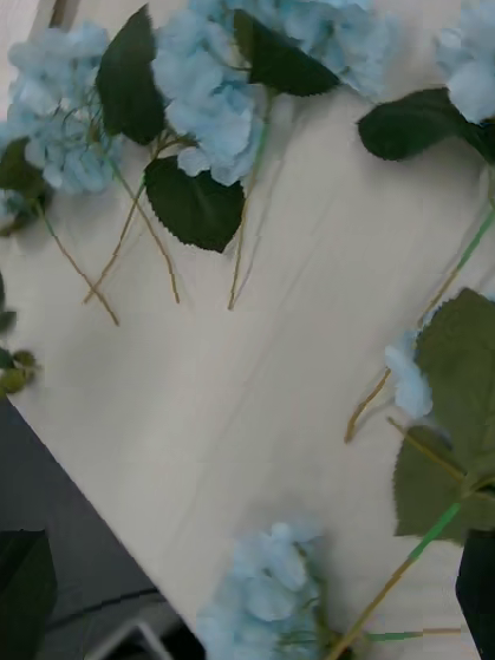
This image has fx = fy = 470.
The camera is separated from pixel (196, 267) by 45.6 cm.
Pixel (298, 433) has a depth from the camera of 39.2 cm.
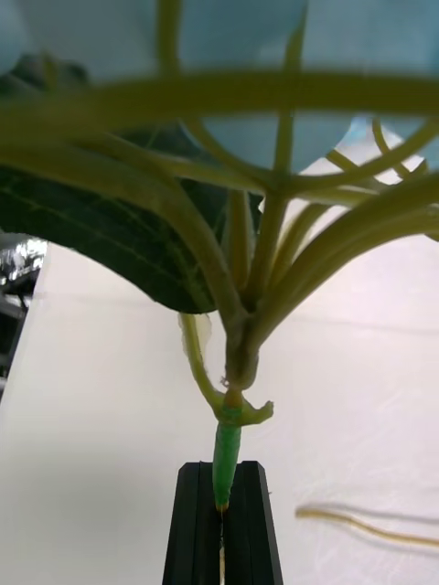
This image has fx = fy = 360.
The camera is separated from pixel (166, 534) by 26.0 cm.
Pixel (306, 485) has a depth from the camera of 26.1 cm.
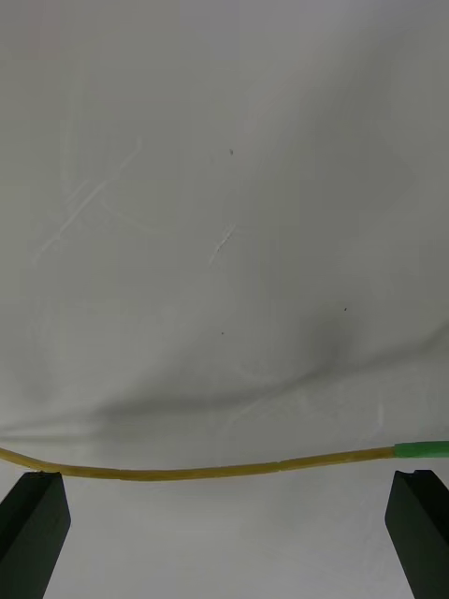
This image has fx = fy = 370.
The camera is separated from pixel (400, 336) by 11.9 cm.
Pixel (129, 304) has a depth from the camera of 10.8 cm.
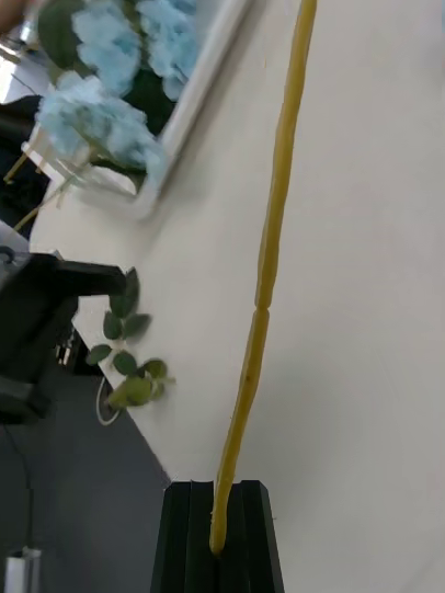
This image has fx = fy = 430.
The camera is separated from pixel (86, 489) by 194.3 cm.
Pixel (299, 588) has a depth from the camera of 36.8 cm.
